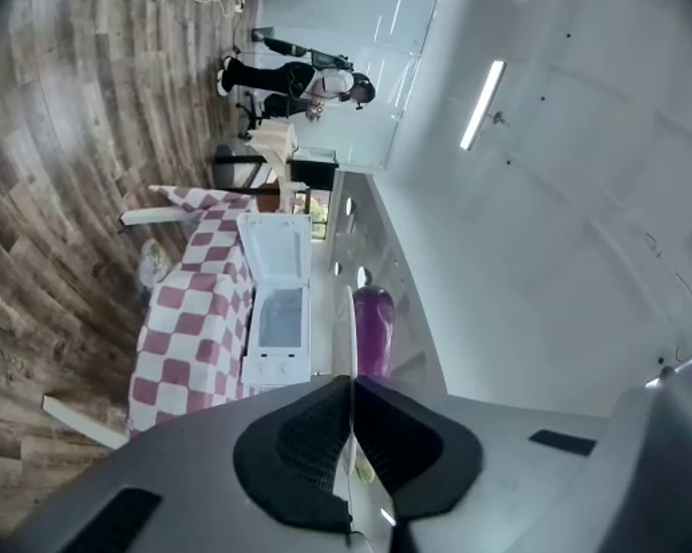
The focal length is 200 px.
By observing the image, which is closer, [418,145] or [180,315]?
[180,315]

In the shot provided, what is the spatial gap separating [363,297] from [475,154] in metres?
3.966

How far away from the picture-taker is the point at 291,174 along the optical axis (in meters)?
1.802

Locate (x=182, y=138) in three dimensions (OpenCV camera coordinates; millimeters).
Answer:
(-1212, -1021, 1081)

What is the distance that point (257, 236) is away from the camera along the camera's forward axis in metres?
0.664

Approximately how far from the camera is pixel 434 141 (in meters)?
3.144

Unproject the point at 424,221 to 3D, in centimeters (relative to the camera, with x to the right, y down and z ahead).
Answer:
(126.7, -88.5, 305.6)

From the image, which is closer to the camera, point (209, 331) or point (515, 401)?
point (209, 331)

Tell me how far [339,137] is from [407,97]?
53.43 inches

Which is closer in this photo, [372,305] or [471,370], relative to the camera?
[372,305]

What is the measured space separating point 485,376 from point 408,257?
61.93 inches

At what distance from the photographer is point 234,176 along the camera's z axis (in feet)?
7.464

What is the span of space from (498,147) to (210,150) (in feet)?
12.408

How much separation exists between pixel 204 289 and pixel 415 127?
3999 millimetres

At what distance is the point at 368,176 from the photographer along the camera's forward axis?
3.774m

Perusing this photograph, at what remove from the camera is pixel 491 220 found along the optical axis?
2741 mm

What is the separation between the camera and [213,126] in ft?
4.854

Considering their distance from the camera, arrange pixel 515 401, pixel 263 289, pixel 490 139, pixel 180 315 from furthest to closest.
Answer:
pixel 490 139
pixel 515 401
pixel 263 289
pixel 180 315

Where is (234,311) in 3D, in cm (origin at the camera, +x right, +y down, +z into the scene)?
(-37.9, 11.9, 63.5)

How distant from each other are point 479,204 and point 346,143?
2545 mm

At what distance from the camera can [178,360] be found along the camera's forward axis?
1.348ft

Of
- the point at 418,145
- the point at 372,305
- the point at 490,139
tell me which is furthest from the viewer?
the point at 418,145

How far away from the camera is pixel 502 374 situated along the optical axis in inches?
65.11
